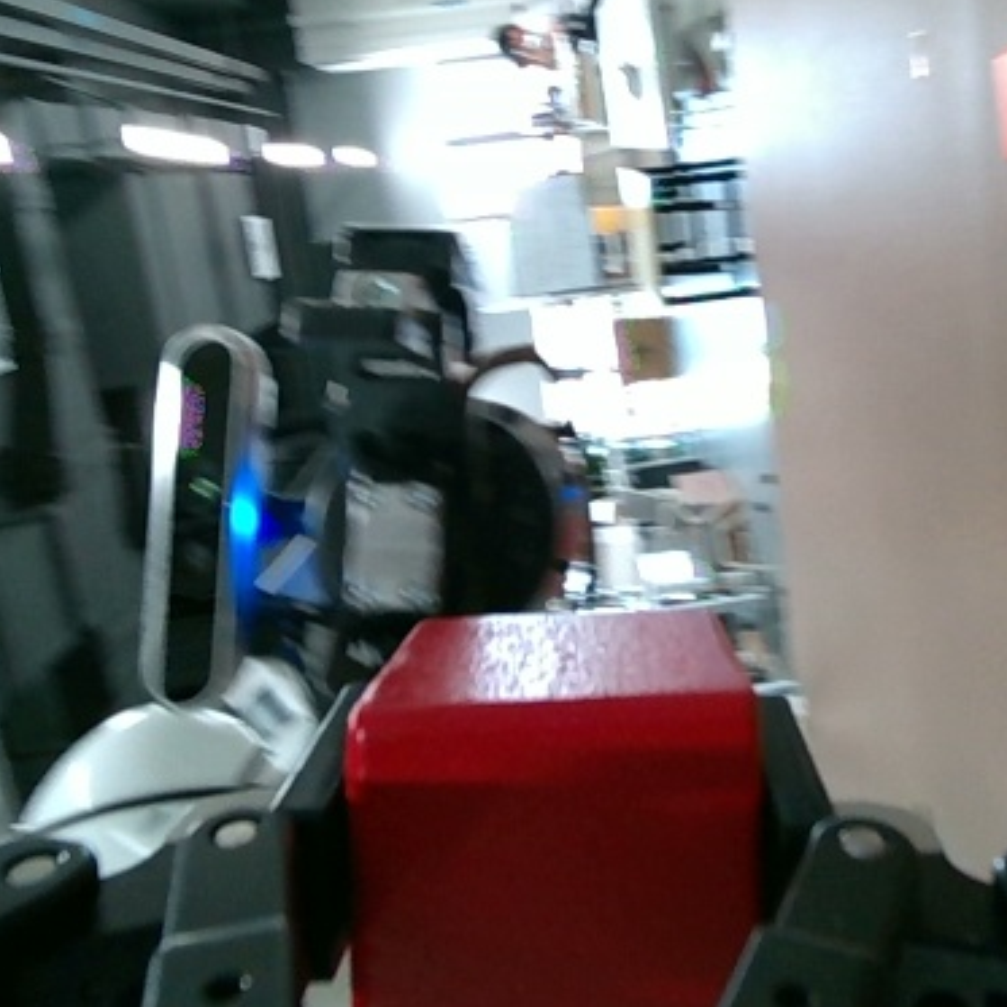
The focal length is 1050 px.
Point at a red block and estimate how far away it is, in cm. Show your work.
Pixel: (552, 768)
Edge pixels: (352, 811), (757, 811)
Size in pixels = 757 - 352 = 405 px
Physical size ≈ 4.8 cm
Distance from the camera = focal length · physical size / size in pixels = 1050 · 4.8 / 405 = 12.4 cm
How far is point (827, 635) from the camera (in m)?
1.191
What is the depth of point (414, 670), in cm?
13.9
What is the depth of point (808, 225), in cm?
104.3
